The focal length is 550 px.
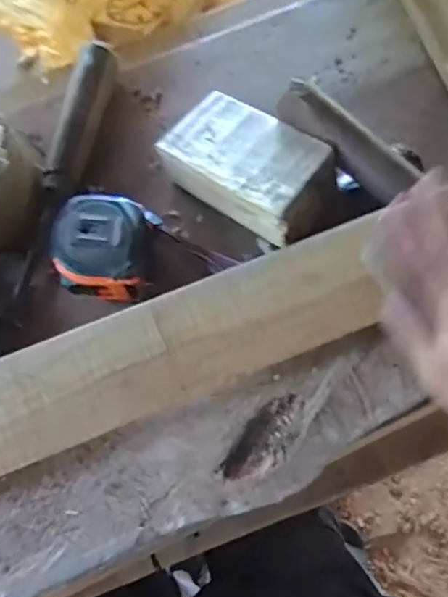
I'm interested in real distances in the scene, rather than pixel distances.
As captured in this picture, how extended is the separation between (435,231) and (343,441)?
0.454 ft

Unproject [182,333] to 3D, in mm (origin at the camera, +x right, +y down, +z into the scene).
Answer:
(-24, 23, 329)

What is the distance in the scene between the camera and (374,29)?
48.4cm

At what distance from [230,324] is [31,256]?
164 mm

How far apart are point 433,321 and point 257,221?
129 mm

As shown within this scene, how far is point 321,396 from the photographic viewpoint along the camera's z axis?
13.34 inches

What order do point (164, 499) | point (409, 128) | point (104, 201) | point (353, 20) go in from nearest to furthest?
point (164, 499), point (104, 201), point (409, 128), point (353, 20)

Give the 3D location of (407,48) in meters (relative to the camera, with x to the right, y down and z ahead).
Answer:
(0.146, -0.192, 0.471)

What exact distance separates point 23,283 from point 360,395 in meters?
0.241

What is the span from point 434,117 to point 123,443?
0.333 meters

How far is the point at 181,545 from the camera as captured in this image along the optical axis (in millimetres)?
424

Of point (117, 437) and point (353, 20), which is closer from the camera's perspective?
point (117, 437)

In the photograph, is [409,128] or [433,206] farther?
[409,128]

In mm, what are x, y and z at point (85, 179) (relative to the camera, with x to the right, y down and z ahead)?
(-100, -83, 432)

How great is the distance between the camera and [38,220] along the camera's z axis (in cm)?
41.0

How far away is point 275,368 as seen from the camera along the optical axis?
0.344m

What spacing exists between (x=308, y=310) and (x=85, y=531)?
18.9cm

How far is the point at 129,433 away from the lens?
33.3 centimetres

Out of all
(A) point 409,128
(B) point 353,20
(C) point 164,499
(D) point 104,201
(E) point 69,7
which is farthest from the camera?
(E) point 69,7

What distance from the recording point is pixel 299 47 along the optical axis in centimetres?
48.0

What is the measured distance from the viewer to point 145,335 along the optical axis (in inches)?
12.95

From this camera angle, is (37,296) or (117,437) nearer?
(117,437)

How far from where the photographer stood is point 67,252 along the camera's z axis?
0.367m
